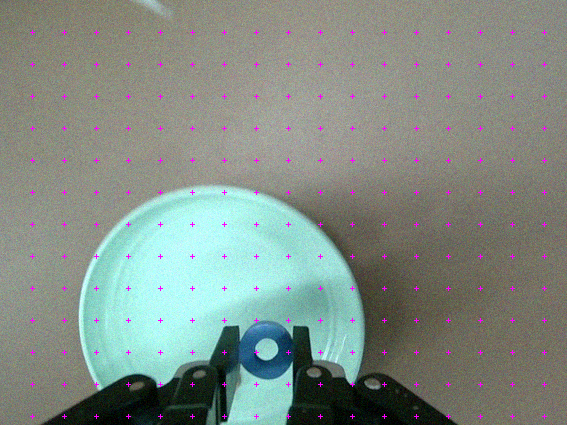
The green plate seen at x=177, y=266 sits 25.1 cm from the camera.
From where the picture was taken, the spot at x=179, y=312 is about 25.5 cm away.
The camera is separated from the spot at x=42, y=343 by 27.0 cm.
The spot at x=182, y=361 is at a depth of 25.9 cm.
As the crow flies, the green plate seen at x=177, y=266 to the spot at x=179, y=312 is 3.5 cm.
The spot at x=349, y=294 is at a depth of 22.7 cm.
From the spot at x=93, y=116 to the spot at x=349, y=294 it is 22.1 cm.
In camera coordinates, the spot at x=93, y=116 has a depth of 24.7 cm.
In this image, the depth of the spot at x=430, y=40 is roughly 23.0 cm.
